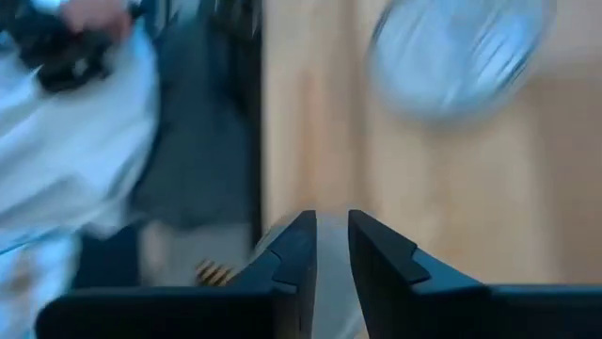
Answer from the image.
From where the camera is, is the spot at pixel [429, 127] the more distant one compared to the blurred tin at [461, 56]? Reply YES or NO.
YES

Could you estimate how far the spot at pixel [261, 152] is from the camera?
about 26.9 centimeters

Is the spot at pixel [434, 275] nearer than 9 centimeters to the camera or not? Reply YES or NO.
YES

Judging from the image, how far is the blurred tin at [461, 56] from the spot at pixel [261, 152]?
about 17.0 centimeters

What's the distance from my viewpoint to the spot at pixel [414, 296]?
about 5.6 centimeters

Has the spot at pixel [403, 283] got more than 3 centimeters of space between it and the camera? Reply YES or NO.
YES

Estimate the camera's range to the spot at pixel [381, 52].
about 18.2 centimeters

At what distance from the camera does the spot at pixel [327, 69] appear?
about 24.2 centimeters

